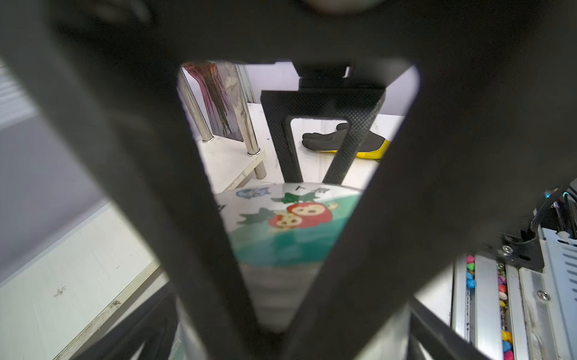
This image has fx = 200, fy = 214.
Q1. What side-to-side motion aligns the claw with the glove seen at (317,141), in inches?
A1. Right by 3.2in

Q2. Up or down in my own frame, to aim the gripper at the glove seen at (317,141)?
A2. Down

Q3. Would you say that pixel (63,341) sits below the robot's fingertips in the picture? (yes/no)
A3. Yes

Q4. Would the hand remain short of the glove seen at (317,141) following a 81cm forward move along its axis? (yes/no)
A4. No

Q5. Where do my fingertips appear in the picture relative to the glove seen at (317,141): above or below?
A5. Below

